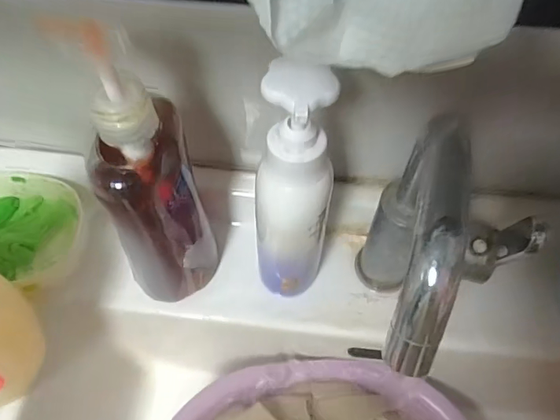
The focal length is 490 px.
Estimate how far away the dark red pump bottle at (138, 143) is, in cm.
32.8
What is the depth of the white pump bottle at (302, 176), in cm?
33.3
